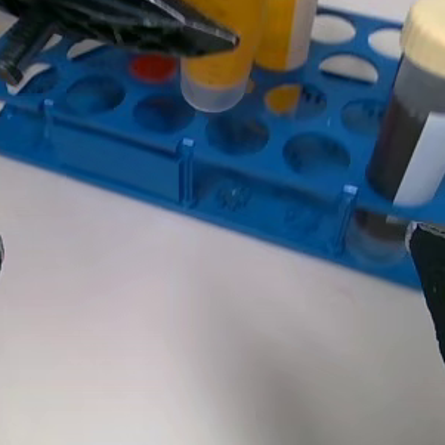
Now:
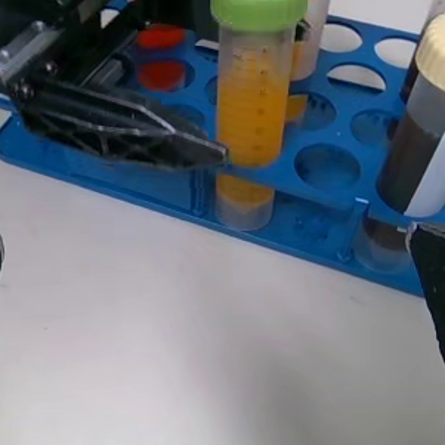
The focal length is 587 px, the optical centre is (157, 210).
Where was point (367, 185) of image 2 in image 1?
[357, 174]
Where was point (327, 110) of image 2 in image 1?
[320, 102]
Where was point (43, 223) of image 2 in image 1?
[31, 216]
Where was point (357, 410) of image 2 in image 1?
[346, 402]
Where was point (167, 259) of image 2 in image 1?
[156, 251]
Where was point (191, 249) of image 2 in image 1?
[180, 240]
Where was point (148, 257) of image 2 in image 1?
[137, 249]
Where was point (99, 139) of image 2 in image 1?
moved
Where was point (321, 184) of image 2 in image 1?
[311, 173]
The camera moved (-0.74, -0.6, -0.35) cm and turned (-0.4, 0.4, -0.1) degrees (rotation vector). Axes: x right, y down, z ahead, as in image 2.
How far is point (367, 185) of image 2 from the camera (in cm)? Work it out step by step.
Match in image 1: (357, 174)
Lens distortion: small
With the camera's turn undone = (357, 174) rotated by (0.4, -0.4, 0.1) degrees = (353, 170)
Shift in y = 170 - 185 = -15 px
Pixels from centre = 170 - 210 = -40 px
Depth = (focal length * move down - pixels from centre * move ahead) / shift = (587 * (-0.6) - (-40) * (-0.35)) / (-15) = (-352.2 - 14) / (-15) = -366.2 / (-15) = 24.4 cm
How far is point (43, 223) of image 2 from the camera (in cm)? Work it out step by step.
Match in image 1: (31, 216)
Lens distortion: small
With the camera's turn undone = (31, 216) rotated by (0.4, -0.4, 0.1) degrees = (27, 212)
Shift in x = 27 - 43 = -16 px
Pixels from centre = 27 - 157 = -130 px
Depth = (focal length * move right - pixels from centre * move ahead) / shift = (587 * (-0.74) - (-130) * (-0.35)) / (-16) = (-434.38 - 45.5) / (-16) = -479.88 / (-16) = 30.0 cm
